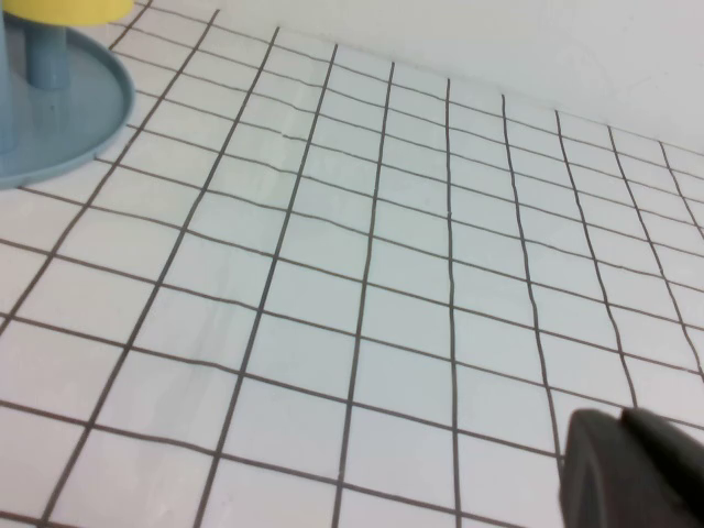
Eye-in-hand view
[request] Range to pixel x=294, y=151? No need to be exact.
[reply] 16 inches
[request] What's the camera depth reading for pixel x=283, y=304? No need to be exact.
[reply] 13 inches
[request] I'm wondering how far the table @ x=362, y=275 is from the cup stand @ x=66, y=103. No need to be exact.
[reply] 8 inches
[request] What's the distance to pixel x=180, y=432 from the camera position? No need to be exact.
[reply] 10 inches
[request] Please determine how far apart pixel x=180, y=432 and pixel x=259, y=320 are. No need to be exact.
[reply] 3 inches
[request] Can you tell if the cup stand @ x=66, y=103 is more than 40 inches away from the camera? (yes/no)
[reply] no
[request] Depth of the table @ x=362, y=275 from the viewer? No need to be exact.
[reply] 14 inches
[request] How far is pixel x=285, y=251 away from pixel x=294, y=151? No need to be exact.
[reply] 4 inches
